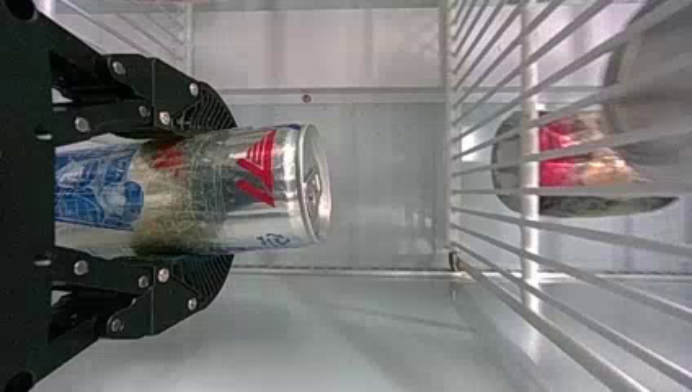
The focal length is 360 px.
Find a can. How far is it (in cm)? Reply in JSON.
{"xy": [222, 191], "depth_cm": 14.0}
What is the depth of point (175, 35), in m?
0.367
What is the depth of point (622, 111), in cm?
12.2
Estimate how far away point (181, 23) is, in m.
0.369
